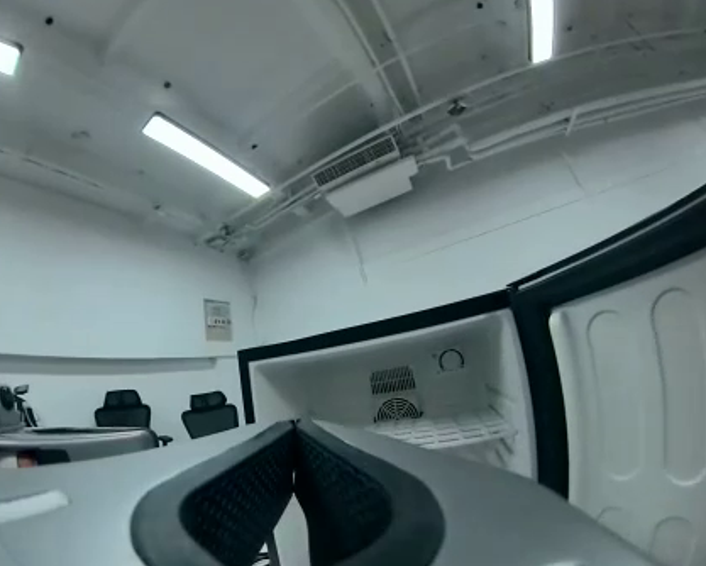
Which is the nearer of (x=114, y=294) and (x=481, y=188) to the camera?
(x=114, y=294)

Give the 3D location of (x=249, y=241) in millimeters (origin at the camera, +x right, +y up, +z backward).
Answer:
(-1605, 676, -3792)

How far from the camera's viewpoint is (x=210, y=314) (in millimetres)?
3047

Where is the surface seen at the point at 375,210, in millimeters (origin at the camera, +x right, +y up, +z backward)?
(289, 906, -3233)

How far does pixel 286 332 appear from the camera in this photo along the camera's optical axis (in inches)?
136.56

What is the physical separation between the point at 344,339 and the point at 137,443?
0.28 meters

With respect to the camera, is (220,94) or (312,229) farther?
(312,229)

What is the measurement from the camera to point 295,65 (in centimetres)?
180.8

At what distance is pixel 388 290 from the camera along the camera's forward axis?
300.8 centimetres

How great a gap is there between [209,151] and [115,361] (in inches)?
87.37

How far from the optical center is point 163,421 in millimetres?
2050

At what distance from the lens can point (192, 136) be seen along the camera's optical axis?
148.8 centimetres

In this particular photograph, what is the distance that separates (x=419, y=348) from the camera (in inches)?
20.30

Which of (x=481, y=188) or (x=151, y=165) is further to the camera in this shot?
(x=481, y=188)

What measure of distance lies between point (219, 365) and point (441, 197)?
3.47 m

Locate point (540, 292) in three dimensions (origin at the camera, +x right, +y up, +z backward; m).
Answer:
(0.191, -0.007, -0.241)

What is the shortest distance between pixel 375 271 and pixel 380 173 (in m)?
1.12

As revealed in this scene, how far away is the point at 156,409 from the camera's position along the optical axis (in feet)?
6.65

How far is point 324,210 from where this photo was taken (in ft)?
11.42

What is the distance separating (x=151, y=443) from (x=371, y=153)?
2.68 metres

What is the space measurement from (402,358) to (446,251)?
254.1cm

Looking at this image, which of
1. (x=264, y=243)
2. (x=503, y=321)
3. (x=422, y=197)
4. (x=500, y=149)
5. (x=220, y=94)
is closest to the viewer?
(x=503, y=321)

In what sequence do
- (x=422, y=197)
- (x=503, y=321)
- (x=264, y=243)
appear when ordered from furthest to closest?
(x=264, y=243)
(x=422, y=197)
(x=503, y=321)
